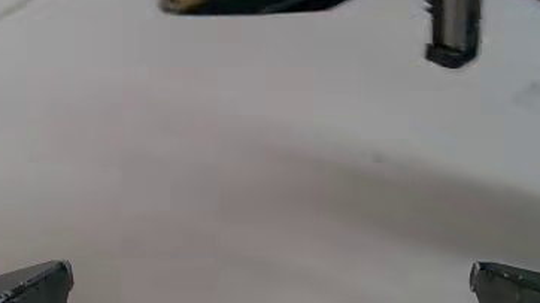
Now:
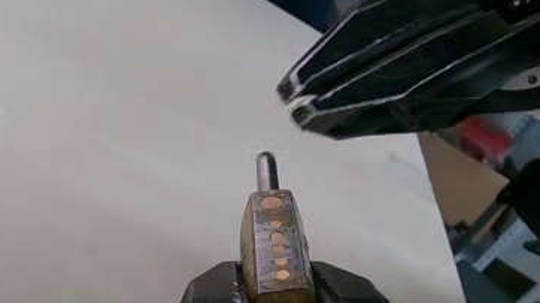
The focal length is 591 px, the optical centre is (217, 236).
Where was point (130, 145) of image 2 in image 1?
[251, 100]
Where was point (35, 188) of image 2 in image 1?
[166, 149]
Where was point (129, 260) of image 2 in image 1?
[255, 201]
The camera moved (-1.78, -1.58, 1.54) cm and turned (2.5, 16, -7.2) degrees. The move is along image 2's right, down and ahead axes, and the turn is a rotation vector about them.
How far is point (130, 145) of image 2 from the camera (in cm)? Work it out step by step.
Same point in image 1: (251, 100)
Lens distortion: small
Without the rotation = (251, 100) rotated by (-2.5, -16, 7.2) degrees = (100, 120)
Parallax in x = 100 − 130 = -30 px
Pixels from centre = 100 − 217 = -117 px
Depth = (focal length × move right − pixels from centre × move ahead) ÷ parallax = (591 × (-1.78) − (-117) × 1.54) ÷ (-30) = (-1051.98 − (-180.18)) ÷ (-30) = -871.8 ÷ (-30) = 29.1 cm
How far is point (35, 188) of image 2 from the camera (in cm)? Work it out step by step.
Same point in image 1: (166, 149)
Lens distortion: small
Without the rotation = (166, 149) rotated by (-2.5, -16, 7.2) degrees = (3, 154)
Parallax in y = 154 − 188 = -34 px
Pixels from centre = 154 − 236 = -82 px
Depth = (focal length × move down − pixels from centre × move ahead) ÷ parallax = (591 × (-1.58) − (-82) × 1.54) ÷ (-34) = (-933.78 − (-126.28)) ÷ (-34) = -807.5 ÷ (-34) = 23.8 cm
